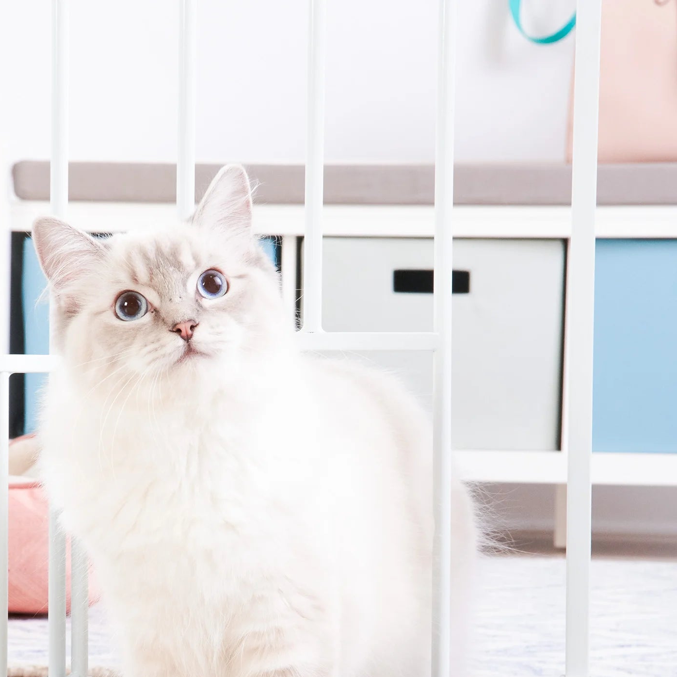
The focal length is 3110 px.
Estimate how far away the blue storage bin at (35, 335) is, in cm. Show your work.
Opposite edges: (11, 269), (279, 269)
True size: about 26.6 cm
Size in the image = 279 - 11 = 268 px
Distance = focal length * true size / size in the image = 3110 * 26.6 / 268 = 308.7 cm
